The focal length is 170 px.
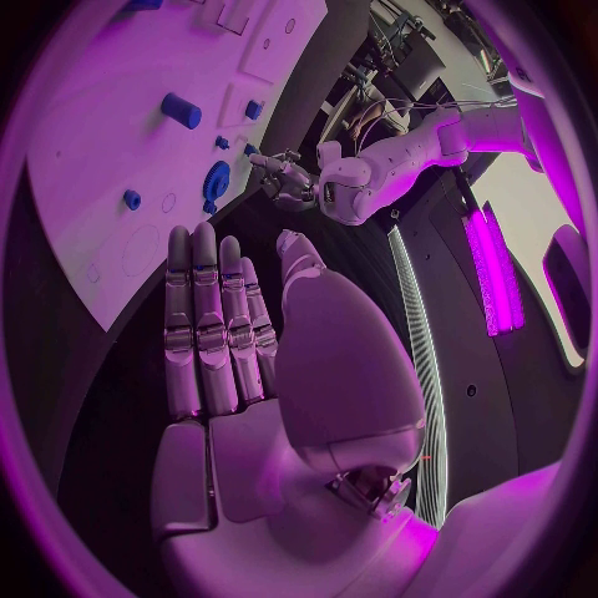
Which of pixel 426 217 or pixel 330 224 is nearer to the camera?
pixel 330 224

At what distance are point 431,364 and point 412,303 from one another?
624mm

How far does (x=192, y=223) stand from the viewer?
9.94 inches

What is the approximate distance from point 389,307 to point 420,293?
459mm

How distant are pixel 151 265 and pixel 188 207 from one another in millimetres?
92

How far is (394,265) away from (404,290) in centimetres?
46.0

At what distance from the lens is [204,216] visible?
28.1 cm

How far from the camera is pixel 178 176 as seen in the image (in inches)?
6.31

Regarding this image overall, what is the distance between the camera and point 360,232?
183.4cm

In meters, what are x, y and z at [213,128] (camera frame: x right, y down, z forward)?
(-0.107, -0.181, 0.164)

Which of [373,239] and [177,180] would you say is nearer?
[177,180]

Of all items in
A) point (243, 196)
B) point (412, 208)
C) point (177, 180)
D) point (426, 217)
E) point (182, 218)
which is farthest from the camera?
point (412, 208)

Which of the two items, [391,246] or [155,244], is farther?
[391,246]

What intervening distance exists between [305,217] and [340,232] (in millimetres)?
437

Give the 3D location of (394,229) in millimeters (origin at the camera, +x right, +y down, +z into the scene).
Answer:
(1698, -941, 2473)

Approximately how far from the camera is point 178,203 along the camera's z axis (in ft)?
0.623

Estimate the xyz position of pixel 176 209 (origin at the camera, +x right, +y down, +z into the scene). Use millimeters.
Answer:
(-169, -102, 192)

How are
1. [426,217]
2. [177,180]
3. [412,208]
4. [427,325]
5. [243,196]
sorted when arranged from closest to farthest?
1. [177,180]
2. [243,196]
3. [427,325]
4. [426,217]
5. [412,208]

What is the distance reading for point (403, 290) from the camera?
1.767 m

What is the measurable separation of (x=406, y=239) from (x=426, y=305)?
3.566 feet

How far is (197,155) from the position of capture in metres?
0.169

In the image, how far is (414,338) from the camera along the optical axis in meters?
1.352

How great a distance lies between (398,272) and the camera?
78.02 inches
